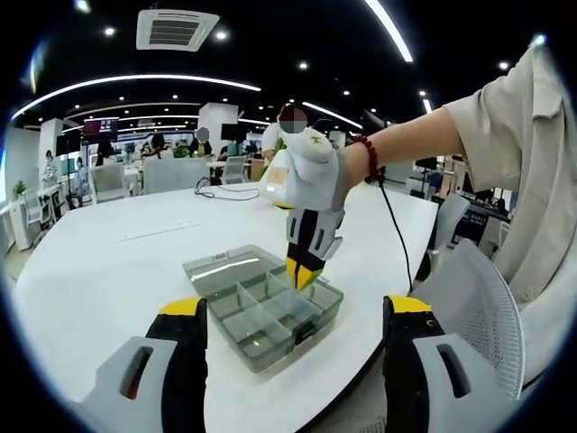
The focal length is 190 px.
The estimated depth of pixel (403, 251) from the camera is 1.6 feet.
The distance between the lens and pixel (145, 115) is 13.2 feet.
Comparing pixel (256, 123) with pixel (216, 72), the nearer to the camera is pixel (216, 72).
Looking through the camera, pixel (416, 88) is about 9.7 feet away.
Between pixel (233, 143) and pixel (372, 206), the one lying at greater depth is pixel (233, 143).
